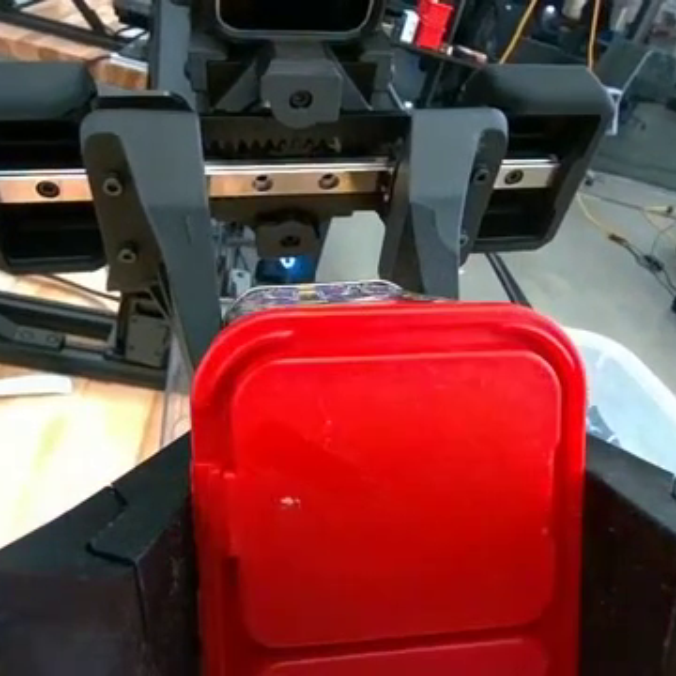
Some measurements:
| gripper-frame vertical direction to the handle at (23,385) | down |
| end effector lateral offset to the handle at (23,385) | 243 mm to the left |
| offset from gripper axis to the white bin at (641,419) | 216 mm to the right, 157 mm down |
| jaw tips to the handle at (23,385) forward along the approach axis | 327 mm |
